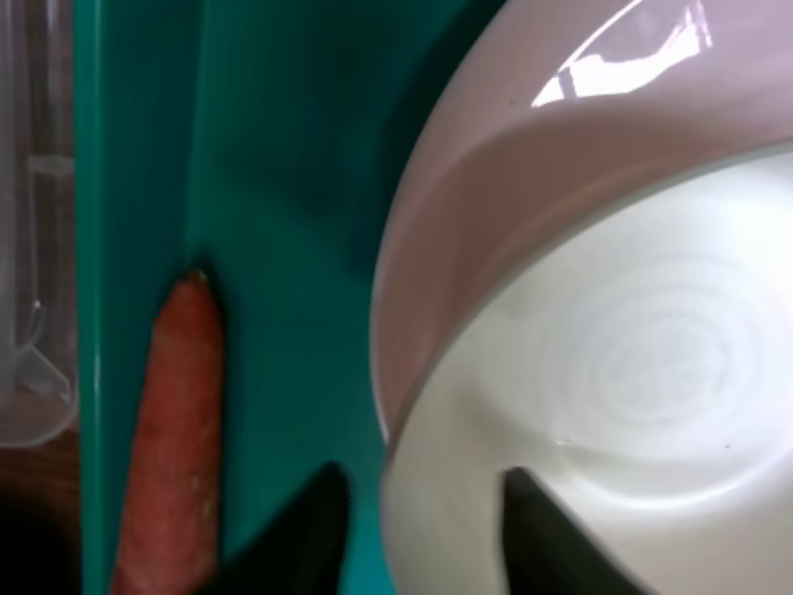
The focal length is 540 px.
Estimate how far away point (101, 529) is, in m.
0.138
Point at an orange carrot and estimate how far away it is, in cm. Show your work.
Location: (169, 523)
Endpoints: (136, 430), (218, 442)
Apparent size = √((218 − 136)² + (442 − 430)²) = 83 px
Real size ≈ 1.8 cm
Depth = focal length × real size ÷ apparent size = 540 × 1.8 ÷ 83 = 11.7 cm
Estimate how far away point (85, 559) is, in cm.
14.3
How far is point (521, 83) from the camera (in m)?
0.098
